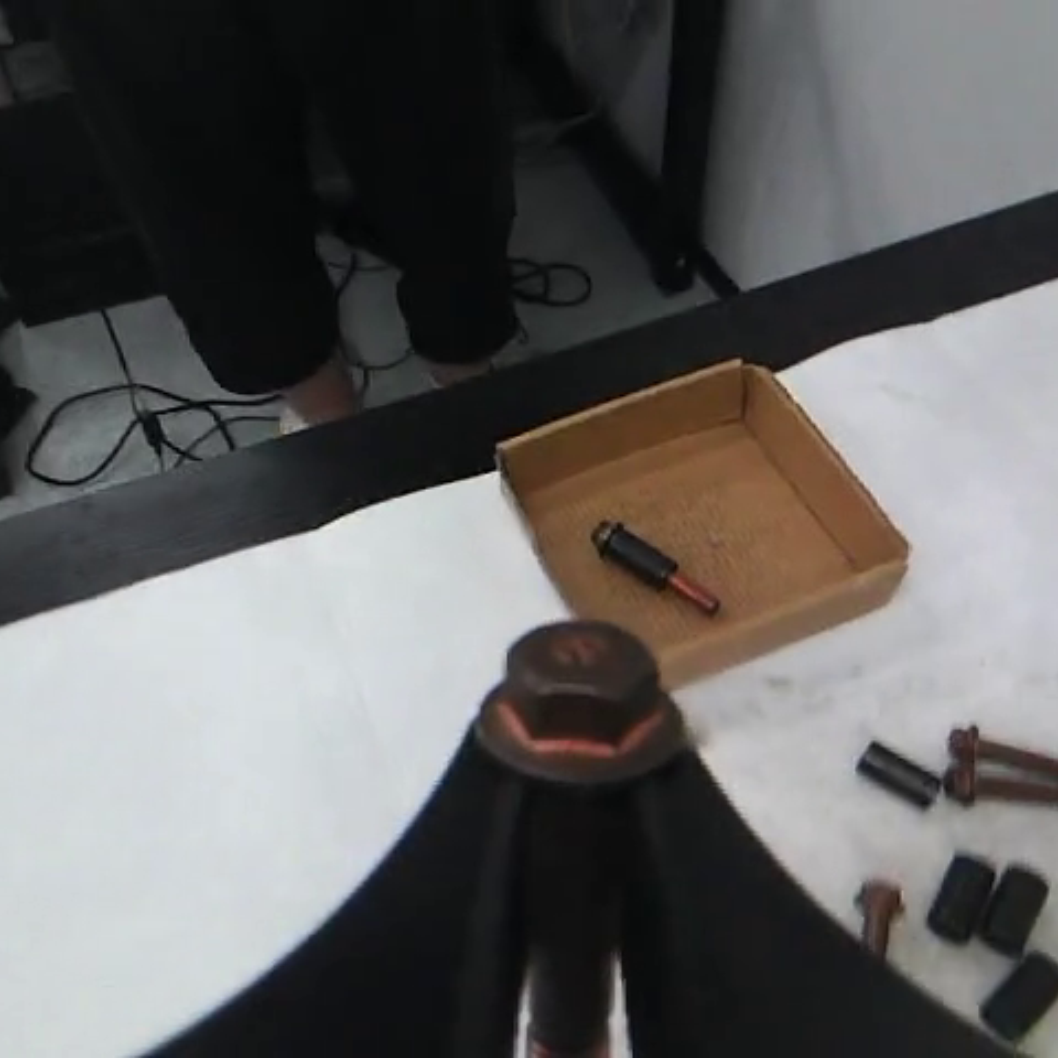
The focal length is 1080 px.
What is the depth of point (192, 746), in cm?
50.7
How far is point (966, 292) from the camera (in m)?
0.702
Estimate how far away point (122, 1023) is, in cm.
43.1
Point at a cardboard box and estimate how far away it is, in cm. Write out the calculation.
Location: (704, 461)
Edge pixels: (554, 579), (846, 465)
Size in the image = √((846 − 554)² + (579 − 465)²) = 313 px
Actual size ≈ 16.1 cm
Distance from the camera = focal length × actual size ÷ size in the image = 1080 × 16.1 ÷ 313 = 55.6 cm
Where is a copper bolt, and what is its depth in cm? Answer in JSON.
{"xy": [968, 787], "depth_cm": 47.5}
